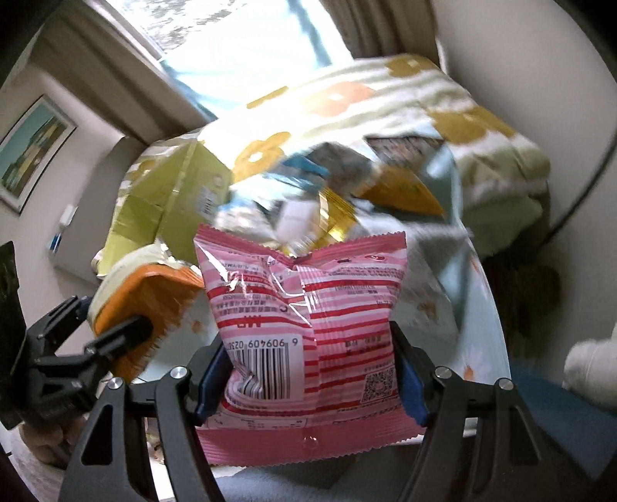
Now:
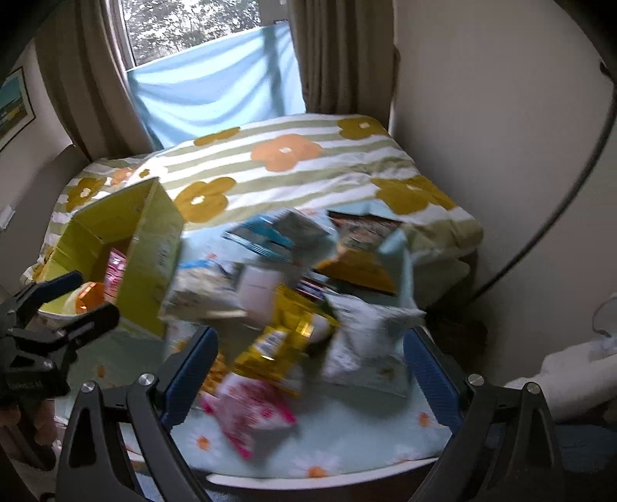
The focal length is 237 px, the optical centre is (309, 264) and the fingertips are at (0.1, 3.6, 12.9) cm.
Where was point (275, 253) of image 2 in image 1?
[312, 184]
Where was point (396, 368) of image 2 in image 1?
[437, 304]
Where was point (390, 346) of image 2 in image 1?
[428, 275]
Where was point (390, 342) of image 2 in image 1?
[429, 270]
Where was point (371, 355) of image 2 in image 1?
[406, 286]
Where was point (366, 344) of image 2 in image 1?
[399, 273]
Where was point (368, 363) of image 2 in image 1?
[405, 296]
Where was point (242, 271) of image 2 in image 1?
[282, 207]
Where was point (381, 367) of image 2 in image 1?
[419, 301]
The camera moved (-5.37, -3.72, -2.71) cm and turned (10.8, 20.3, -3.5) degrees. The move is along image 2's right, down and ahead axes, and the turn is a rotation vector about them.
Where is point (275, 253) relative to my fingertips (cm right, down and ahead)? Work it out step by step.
Same point in image 1: (312, 184)
Lens distortion: small
With the camera's turn undone = (312, 184) rotated by (-10.8, -20.3, 3.5) degrees = (230, 226)
Parallax in x = 230 - 275 = -45 px
Pixels from centre = 230 - 309 = -79 px
Depth = (focal length * move right - pixels from centre * move ahead) / parallax = (237 * (-5.37) - (-79) * (-2.71)) / (-45) = (-1272.69 - 214.09) / (-45) = -1486.78 / (-45) = 33.0 cm
Right of the camera = (x - centre x) * depth / focal length = (275 - 309) * 33.0 / 237 = -4.7 cm
Down from the camera = (y - centre y) * depth / focal length = (253 - 264) * 33.0 / 237 = -1.5 cm
From the fingertips = (right, down, depth) - fingertips = (-4.7, -1.5, 33.0) - (0.1, 3.6, 12.9) = (-4.8, -5.1, 20.1) cm
Is that point where the fingertips would close? no
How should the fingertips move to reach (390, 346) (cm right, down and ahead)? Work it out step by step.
Same point in image 1: (428, 275)
Lens distortion: small
With the camera's turn undone = (428, 275) rotated by (-10.8, -20.3, 3.5) degrees = (335, 322)
Parallax in x = 335 - 390 = -55 px
Pixels from centre = 335 - 309 = 26 px
Depth = (focal length * move right - pixels from centre * move ahead) / parallax = (237 * (-5.37) - 26 * (-2.71)) / (-55) = (-1272.69 - (-70.46)) / (-55) = -1202.23 / (-55) = 21.9 cm
Right of the camera: about 8.1 cm
Down from the camera: about 8.2 cm
From the fingertips = (right, down, depth) - fingertips = (8.1, 8.2, 21.9) - (0.1, 3.6, 12.9) = (8.0, 4.6, 9.0) cm
Is that point where the fingertips would close? no
